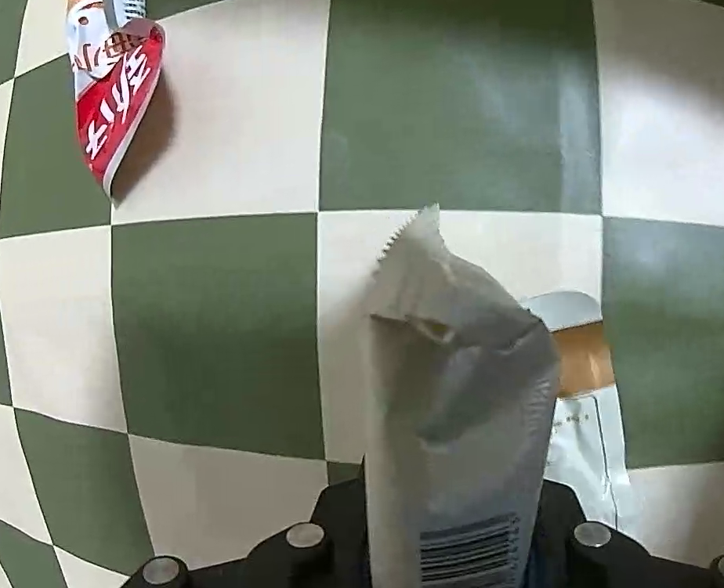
[INFO] distance camera to the surface at <361, 234> (cm): 12.4
[INFO] sensor-to-slim grey snack packet at <460, 452> distance (cm): 6.0
